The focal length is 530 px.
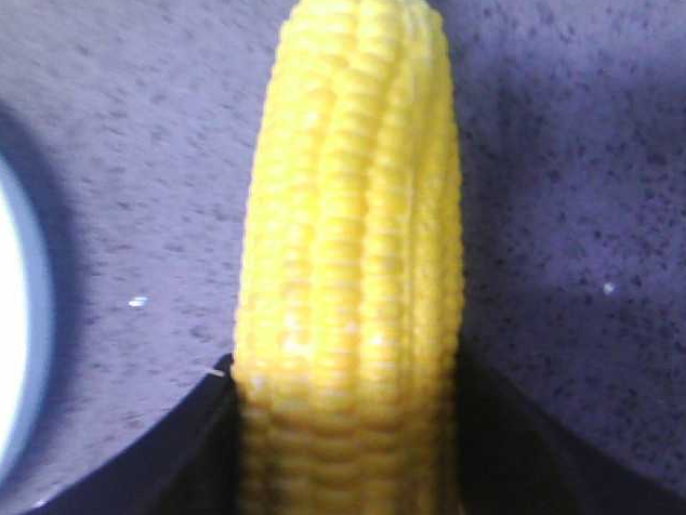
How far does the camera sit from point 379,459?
0.09 m

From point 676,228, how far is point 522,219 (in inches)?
1.47

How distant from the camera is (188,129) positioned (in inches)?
7.15

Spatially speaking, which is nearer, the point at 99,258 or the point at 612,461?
the point at 612,461

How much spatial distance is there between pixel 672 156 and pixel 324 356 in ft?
0.36

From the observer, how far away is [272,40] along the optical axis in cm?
17.4

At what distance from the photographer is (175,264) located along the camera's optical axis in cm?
18.1

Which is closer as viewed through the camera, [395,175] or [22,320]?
[395,175]

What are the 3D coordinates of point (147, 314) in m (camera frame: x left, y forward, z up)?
(0.067, 0.183, -0.019)

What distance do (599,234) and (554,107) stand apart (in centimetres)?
3.7

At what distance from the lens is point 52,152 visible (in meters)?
0.20

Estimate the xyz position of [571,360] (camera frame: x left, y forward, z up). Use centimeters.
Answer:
(-6.1, 14.4, -2.7)

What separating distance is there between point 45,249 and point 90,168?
3.4 cm

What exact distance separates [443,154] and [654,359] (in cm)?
8.2

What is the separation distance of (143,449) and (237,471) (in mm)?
13

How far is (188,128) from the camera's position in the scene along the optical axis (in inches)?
7.16

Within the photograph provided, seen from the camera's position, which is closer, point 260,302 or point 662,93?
point 260,302

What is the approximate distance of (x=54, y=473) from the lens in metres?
0.19

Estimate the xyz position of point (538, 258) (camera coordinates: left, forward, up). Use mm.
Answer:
(-54, 147, 0)

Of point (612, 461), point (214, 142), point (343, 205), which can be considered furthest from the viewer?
point (214, 142)

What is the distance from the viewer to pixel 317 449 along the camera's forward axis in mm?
88

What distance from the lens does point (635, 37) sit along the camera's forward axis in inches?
5.62

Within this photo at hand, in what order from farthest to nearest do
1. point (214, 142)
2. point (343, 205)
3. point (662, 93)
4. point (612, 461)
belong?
point (214, 142) → point (662, 93) → point (343, 205) → point (612, 461)
